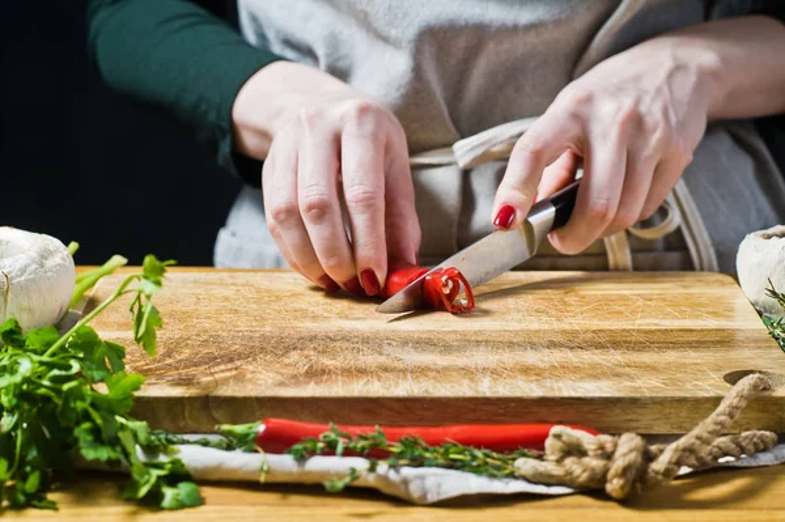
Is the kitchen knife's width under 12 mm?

no

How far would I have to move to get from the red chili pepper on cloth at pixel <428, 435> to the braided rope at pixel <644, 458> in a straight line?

~97 mm

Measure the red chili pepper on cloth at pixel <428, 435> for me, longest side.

~169 mm

